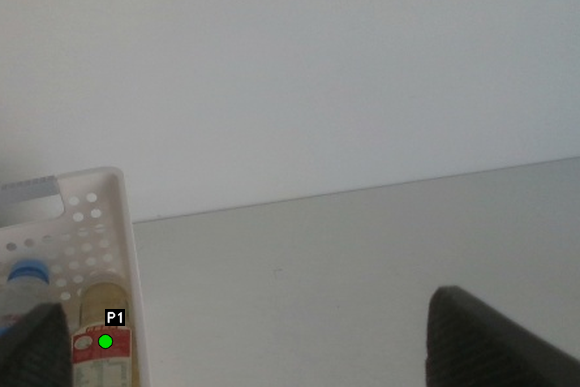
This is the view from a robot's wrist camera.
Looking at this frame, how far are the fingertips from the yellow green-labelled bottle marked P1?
0.343 m

